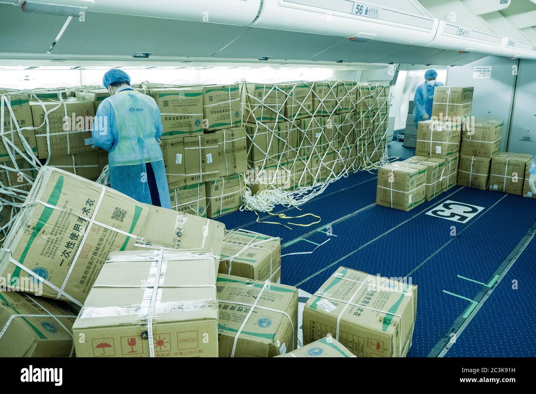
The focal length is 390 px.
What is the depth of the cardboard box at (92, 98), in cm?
414.8
